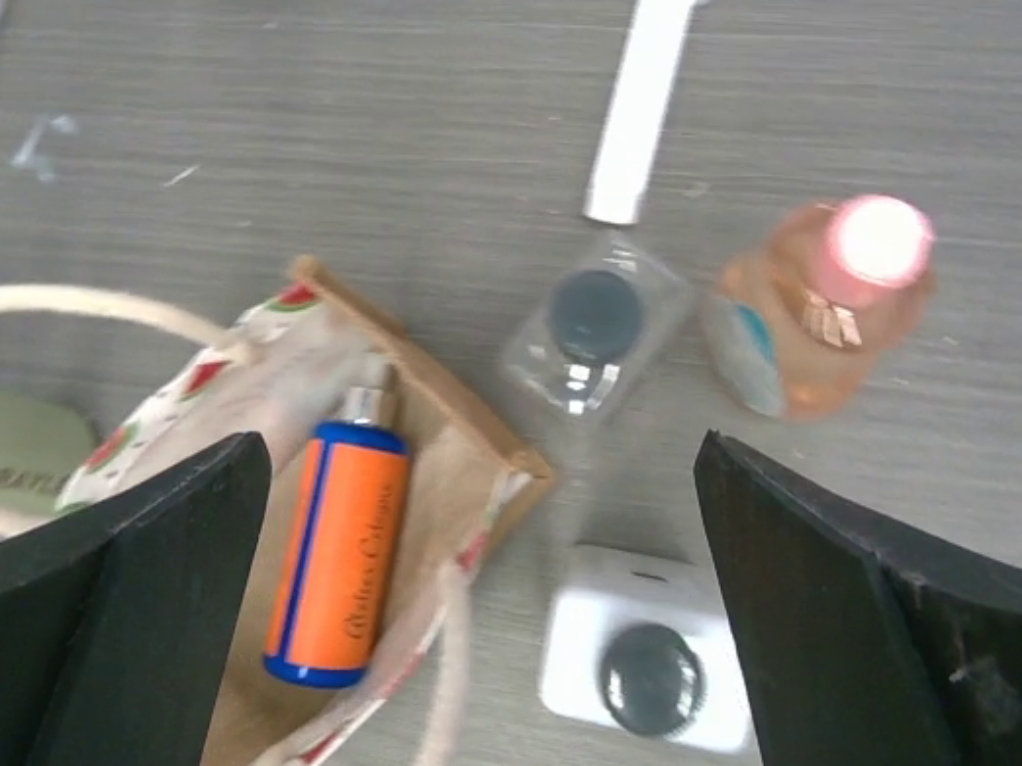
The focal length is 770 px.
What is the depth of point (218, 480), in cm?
12.4
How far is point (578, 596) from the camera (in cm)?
29.9
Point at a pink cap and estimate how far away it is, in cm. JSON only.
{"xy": [878, 239], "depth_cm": 25.0}
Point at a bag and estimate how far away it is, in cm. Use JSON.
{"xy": [273, 373], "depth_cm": 39.1}
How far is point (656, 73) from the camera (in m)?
0.466
